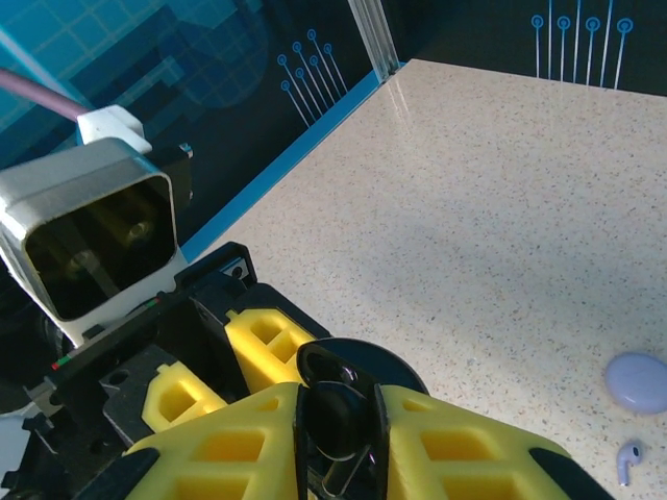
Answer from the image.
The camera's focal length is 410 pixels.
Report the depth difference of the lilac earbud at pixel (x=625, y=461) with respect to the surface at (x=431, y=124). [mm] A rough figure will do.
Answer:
-336 mm
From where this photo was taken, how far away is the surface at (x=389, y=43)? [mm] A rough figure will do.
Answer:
799 mm
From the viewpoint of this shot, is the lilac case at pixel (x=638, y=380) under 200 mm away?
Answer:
No
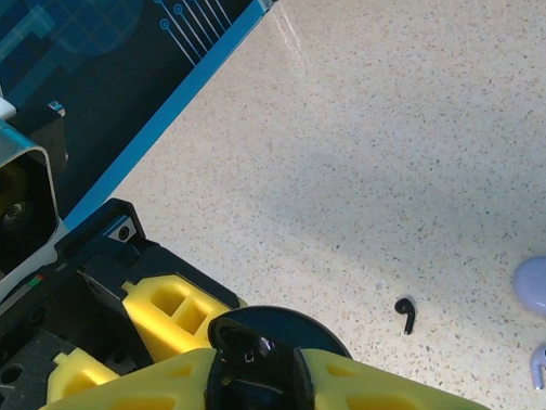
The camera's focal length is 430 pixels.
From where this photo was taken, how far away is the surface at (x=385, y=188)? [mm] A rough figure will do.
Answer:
476 mm
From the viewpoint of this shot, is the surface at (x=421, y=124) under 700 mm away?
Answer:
Yes
